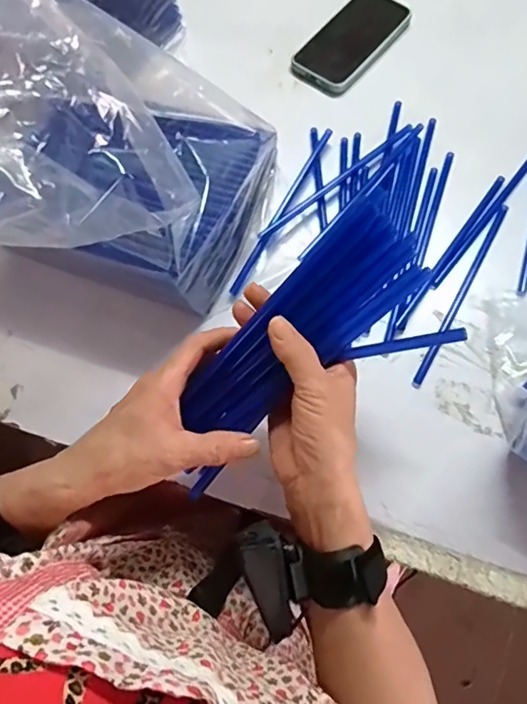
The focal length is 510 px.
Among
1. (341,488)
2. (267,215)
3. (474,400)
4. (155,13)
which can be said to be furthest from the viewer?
(155,13)

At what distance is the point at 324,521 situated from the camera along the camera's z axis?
12.89 inches

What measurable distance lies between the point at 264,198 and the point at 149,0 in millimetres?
281

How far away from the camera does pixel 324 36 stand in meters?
0.61

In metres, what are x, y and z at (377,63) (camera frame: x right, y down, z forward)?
(0.137, -0.344, 0.593)

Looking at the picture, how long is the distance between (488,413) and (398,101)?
365 mm

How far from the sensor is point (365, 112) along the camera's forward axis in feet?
1.88

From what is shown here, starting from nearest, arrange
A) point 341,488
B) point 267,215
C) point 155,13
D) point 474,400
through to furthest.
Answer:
1. point 341,488
2. point 474,400
3. point 267,215
4. point 155,13

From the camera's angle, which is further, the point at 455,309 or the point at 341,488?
the point at 455,309

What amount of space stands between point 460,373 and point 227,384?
240mm

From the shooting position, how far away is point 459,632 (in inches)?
43.46

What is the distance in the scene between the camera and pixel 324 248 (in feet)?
1.10

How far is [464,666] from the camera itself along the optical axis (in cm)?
105.8

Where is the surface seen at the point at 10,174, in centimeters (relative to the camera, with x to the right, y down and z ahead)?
(-20.5, -14.5, 42.6)

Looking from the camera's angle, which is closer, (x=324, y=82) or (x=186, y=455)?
(x=186, y=455)

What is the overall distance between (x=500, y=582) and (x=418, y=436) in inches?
5.19

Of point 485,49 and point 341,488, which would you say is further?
point 485,49

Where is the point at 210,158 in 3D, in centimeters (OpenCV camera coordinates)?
(-4.6, -17.0, 44.9)

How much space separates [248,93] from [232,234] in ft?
0.76

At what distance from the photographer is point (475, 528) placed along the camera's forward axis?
0.42 m

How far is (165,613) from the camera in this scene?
1.074 ft

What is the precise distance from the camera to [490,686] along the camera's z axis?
1.02m

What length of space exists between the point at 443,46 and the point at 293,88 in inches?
7.49
